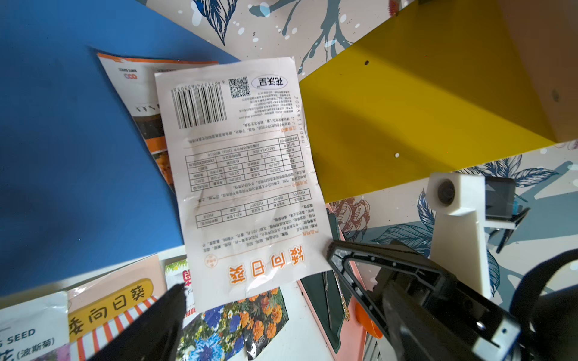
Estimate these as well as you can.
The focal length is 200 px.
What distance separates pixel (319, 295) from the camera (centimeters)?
about 49.4 centimeters
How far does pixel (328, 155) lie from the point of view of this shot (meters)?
about 0.321 meters
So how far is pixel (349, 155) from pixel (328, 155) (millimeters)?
about 33 millimeters
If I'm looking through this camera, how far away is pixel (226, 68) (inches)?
about 6.6 inches
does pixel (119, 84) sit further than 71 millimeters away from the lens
yes
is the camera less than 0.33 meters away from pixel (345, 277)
yes
